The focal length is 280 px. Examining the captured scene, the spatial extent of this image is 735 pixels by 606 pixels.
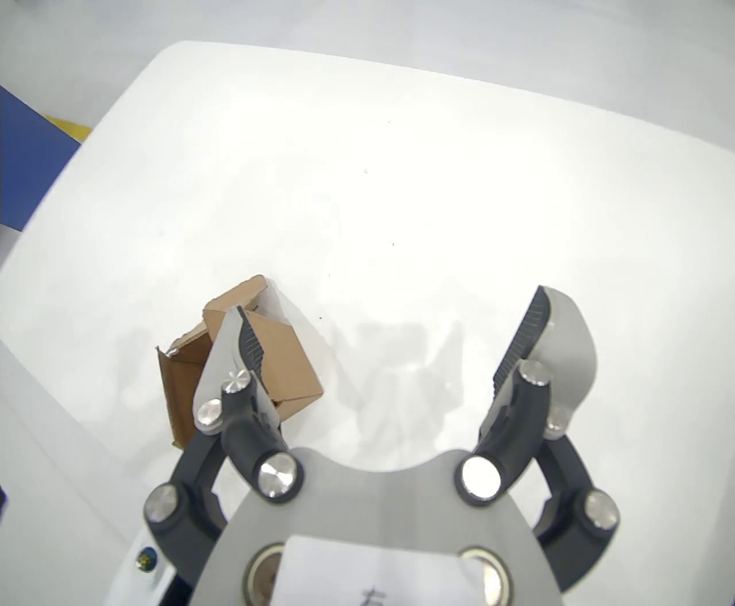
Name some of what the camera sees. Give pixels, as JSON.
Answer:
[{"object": "carton", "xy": [287, 367]}]

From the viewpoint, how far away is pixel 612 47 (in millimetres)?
1159

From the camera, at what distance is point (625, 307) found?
24.7cm

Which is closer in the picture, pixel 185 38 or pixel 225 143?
pixel 225 143

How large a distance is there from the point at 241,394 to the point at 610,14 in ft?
7.237

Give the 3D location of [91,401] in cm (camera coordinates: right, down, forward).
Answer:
(-33.6, 13.1, 29.4)

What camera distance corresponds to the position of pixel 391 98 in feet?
1.173

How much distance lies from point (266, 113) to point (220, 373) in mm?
427

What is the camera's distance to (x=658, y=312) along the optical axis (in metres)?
0.241

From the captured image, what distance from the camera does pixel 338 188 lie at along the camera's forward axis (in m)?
0.329

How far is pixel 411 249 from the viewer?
0.964 feet

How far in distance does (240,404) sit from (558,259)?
0.981 feet

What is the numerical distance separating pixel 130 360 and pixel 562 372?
1.353ft

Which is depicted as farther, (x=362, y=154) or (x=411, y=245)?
(x=362, y=154)

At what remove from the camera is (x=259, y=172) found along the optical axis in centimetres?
35.5

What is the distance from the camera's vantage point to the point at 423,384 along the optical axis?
0.254 meters

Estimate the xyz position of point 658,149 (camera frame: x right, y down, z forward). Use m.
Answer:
(0.315, -0.158, 0.284)

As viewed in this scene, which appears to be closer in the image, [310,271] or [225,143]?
[310,271]
